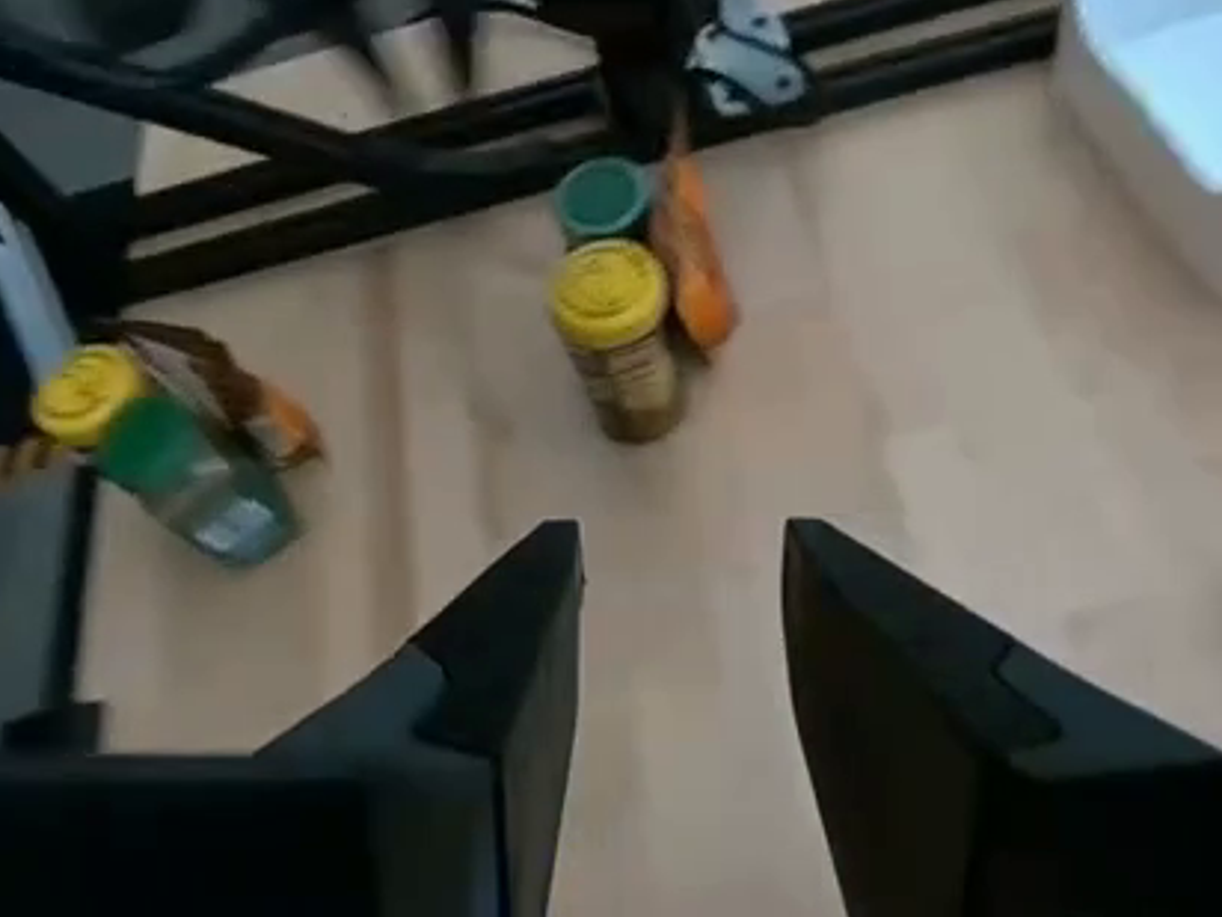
### dist the orange packet at (695,268) to the green-lidded jar at (600,203)? I need it in cm. Digits only.
5.6

### What's the minimum gripper opening that fits around the green-lidded jar at (600,203)? I need it in cm. Digits only.
4.3

### From this vantage point, how far off is the green-lidded jar at (600,203)? I need it in cm. Digits only.
42.9

